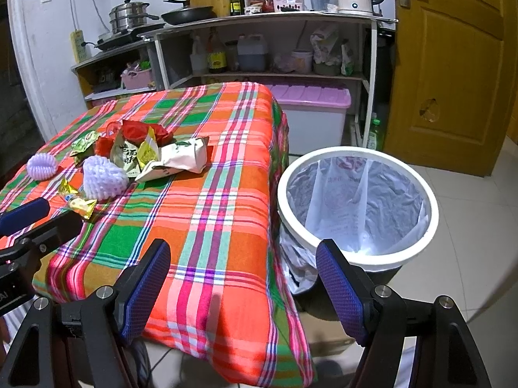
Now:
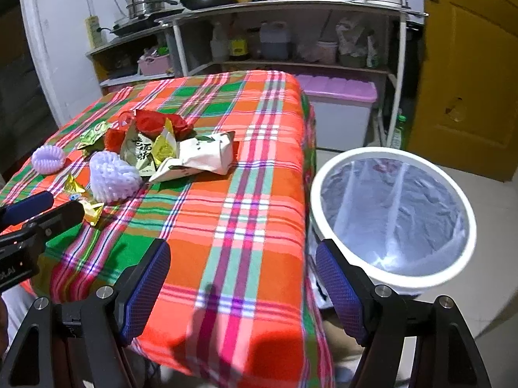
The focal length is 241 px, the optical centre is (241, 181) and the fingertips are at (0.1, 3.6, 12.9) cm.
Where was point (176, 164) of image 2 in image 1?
[158, 164]
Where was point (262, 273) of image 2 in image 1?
[230, 249]
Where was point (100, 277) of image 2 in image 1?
[94, 261]
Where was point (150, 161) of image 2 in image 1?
[135, 164]
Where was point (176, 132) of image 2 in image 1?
[158, 139]
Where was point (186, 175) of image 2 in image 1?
[167, 174]
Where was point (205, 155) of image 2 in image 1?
[182, 156]
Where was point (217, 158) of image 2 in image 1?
[192, 158]
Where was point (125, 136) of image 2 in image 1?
[114, 143]
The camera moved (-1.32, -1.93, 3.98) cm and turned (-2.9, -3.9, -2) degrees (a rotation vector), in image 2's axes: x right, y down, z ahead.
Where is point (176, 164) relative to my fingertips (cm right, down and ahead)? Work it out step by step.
Same point in image 1: (158, 164)
Lens distortion: too large to triangulate
Depth ≈ 24.1 cm
Right of the camera ≈ -6.7 cm
Down from the camera ≈ -1.8 cm
Offset = (right, down, depth) − fingertips = (-6.7, -1.8, 24.1) − (0.1, 3.6, 12.9) = (-6.8, -5.4, 11.2) cm
If I closed now, would that point be between the fingertips? no
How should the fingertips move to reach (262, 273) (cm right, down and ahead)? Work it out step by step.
Same point in image 1: (230, 249)
Lens distortion: too large to triangulate
Depth ≈ 17.2 cm
Right of the camera ≈ 1.6 cm
Down from the camera ≈ 7.0 cm
Offset = (right, down, depth) − fingertips = (1.6, 7.0, 17.2) − (0.1, 3.6, 12.9) = (1.5, 3.4, 4.3) cm
If I closed now, would that point be between the fingertips? no
